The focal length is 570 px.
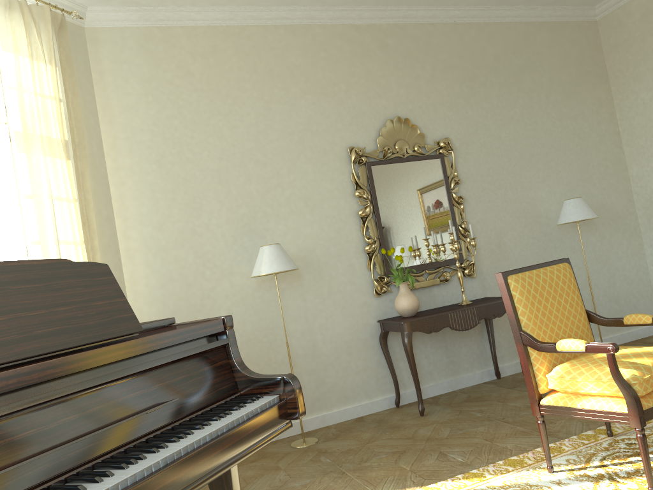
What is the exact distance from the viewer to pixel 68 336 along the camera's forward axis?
1.59 meters

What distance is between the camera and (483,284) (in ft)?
17.8

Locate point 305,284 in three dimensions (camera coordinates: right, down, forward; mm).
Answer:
(-182, 340, 4821)

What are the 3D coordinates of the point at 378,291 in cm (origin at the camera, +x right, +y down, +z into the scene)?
(46, 41, 498)

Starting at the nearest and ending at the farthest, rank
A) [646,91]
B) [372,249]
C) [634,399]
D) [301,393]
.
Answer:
[301,393]
[634,399]
[372,249]
[646,91]

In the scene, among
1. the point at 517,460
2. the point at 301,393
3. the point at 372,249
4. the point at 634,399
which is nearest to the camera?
the point at 301,393

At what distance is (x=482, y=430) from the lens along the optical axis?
389cm

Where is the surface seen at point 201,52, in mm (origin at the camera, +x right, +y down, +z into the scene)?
(-1045, -1612, 4742)

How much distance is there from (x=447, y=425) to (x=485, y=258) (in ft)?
6.16

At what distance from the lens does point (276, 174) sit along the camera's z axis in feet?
15.9

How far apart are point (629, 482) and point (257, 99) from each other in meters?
3.81

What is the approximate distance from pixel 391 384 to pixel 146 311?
218 centimetres

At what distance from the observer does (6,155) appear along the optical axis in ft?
13.0

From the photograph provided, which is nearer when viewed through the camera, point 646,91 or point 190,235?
point 190,235

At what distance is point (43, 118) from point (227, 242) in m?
1.61

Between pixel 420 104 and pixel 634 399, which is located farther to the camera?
pixel 420 104

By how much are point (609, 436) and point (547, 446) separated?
2.04 feet

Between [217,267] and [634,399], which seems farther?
[217,267]

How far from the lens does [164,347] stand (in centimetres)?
183

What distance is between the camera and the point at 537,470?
120 inches

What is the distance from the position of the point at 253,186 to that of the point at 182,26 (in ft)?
4.77

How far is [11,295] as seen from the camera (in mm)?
1528

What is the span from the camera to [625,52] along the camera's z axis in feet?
19.7
